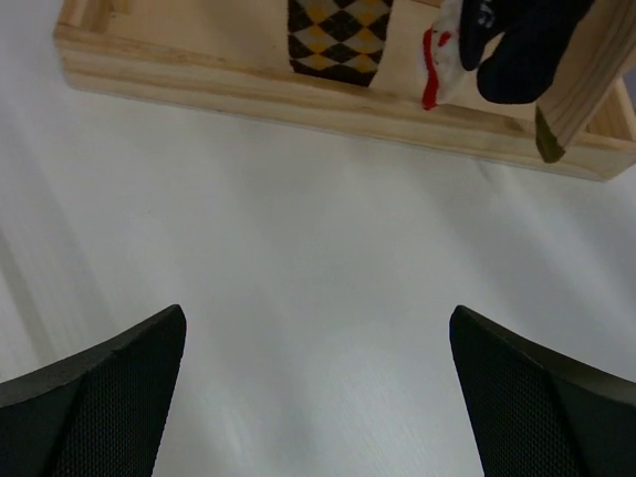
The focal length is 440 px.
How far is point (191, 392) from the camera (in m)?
0.299
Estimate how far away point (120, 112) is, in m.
0.369
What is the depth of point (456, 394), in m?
0.349
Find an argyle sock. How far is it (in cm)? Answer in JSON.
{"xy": [336, 35], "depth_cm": 31.8}
